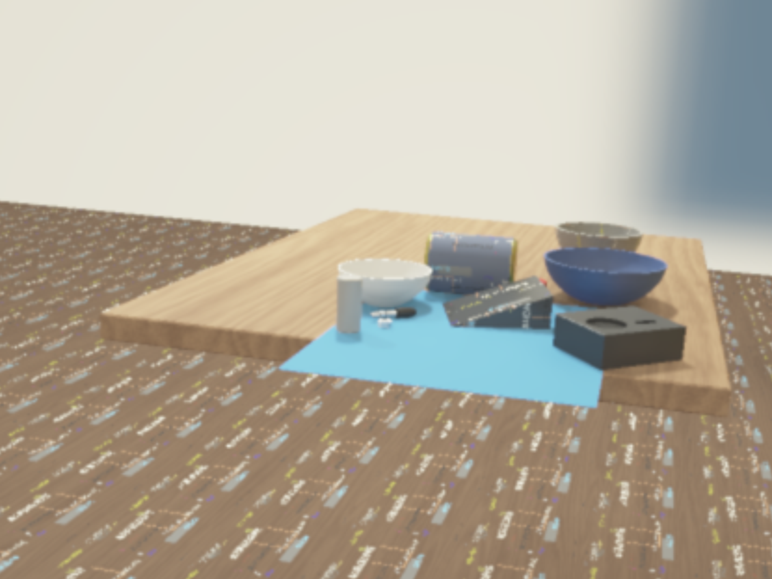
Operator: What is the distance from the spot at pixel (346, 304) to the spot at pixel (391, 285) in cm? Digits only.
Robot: 9.6
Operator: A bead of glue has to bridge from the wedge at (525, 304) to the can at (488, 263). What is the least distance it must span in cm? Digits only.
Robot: 0.9
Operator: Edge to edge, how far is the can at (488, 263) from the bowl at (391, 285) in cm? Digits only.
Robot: 0.7
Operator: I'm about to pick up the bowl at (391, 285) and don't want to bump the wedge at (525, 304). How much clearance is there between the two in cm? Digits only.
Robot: 3.0
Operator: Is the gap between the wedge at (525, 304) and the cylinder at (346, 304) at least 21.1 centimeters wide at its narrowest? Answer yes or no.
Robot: no
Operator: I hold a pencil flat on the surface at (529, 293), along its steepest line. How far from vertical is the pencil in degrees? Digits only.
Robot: 72
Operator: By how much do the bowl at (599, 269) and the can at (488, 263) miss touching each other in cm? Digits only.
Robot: 3.3
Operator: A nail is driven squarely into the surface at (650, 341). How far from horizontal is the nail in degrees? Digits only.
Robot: 1
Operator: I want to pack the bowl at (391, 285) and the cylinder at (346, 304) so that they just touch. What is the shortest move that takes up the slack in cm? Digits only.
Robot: 6.2
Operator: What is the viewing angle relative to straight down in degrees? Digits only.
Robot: 76
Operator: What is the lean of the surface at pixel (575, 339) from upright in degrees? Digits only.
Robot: 0
